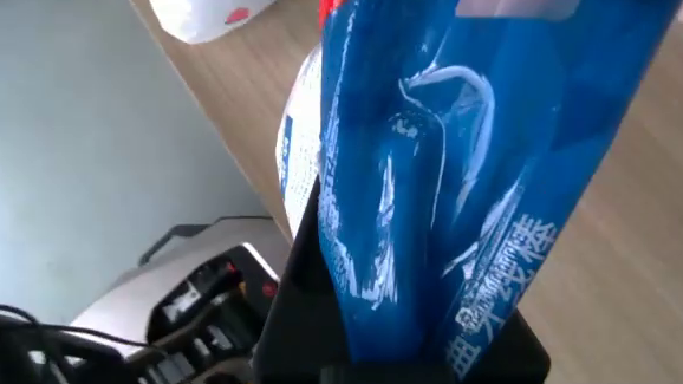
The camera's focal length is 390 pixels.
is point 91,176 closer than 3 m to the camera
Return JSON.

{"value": true}

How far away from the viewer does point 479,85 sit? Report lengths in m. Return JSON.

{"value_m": 0.058}

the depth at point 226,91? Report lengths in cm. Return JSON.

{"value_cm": 44.5}

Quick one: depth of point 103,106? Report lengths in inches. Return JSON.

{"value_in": 49.8}

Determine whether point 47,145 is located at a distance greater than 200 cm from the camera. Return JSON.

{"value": false}

